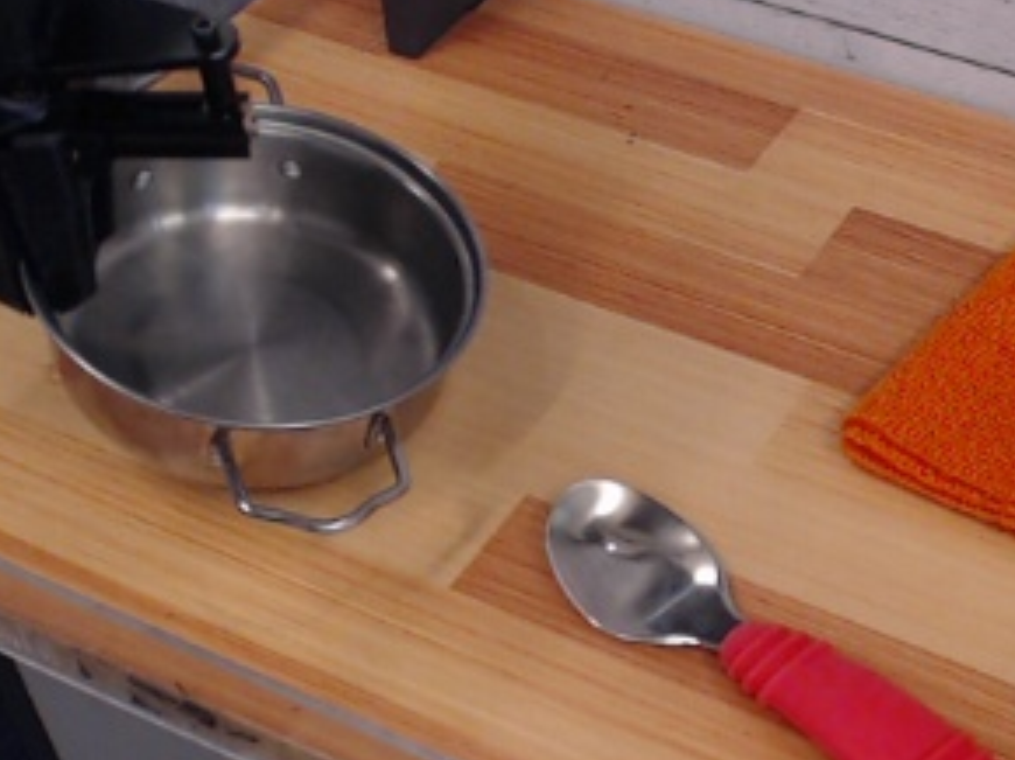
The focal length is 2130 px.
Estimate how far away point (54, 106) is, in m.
0.438
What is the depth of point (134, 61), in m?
0.427
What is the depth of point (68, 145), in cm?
43.4
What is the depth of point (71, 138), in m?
0.434
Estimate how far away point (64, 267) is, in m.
0.462
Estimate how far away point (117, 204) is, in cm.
47.8
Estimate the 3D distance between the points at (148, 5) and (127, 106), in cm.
2.2
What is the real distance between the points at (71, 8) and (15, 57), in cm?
2.1
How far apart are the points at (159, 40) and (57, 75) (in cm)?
2.1
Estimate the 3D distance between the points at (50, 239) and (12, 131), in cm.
2.5
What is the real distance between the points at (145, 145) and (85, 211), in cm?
1.9
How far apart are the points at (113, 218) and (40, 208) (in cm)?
3.5
